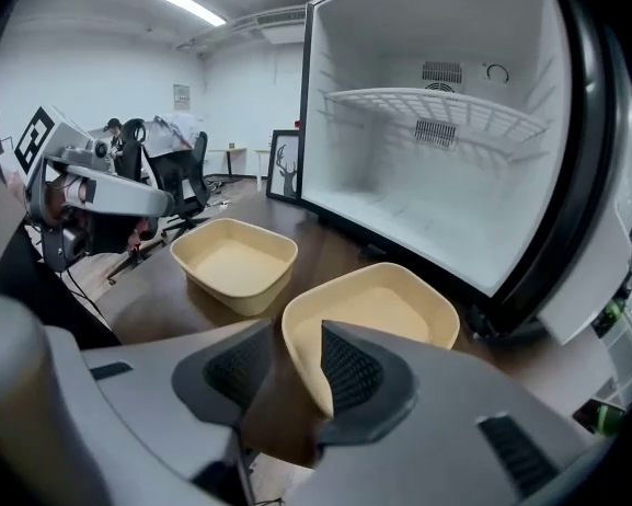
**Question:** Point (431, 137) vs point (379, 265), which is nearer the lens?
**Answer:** point (379, 265)

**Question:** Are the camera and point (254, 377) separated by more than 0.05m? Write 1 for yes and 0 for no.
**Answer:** 1

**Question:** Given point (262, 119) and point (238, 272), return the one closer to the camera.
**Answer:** point (238, 272)

